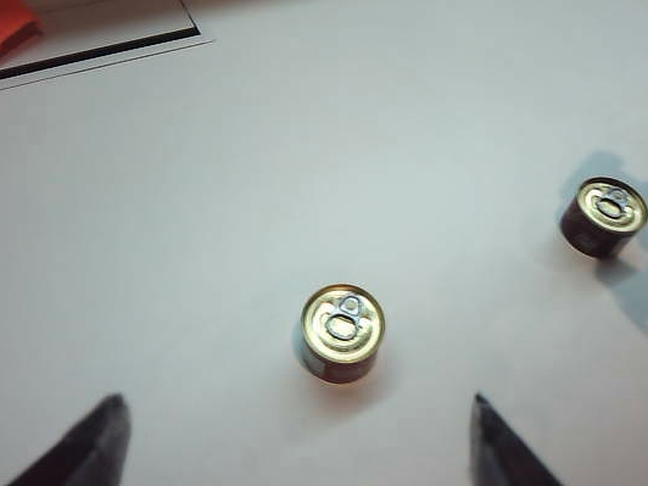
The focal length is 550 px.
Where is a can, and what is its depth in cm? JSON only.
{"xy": [604, 214], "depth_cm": 42.5}
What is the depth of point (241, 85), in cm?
53.6
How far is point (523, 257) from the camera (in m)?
0.440
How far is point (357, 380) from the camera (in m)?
0.367
